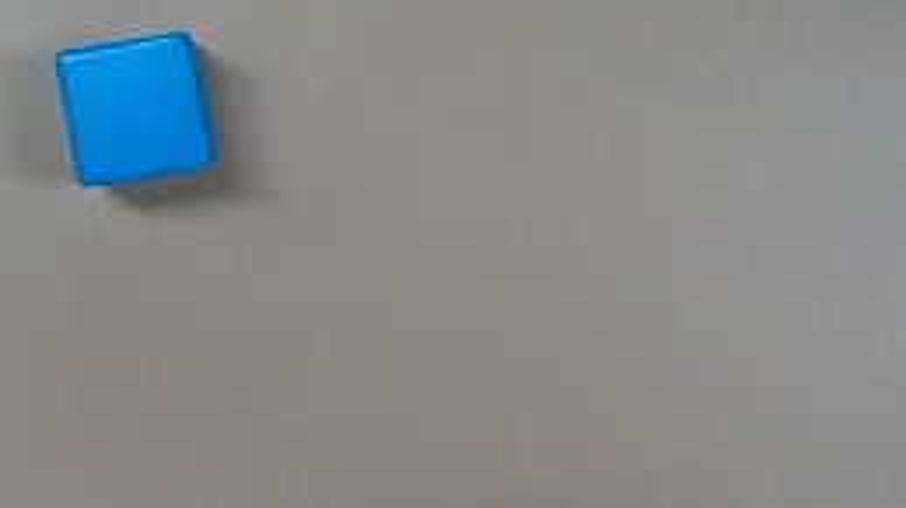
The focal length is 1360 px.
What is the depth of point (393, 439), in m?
0.561
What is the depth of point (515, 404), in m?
0.561
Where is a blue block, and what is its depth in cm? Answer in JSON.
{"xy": [138, 110], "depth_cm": 49.3}
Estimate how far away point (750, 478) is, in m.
0.569
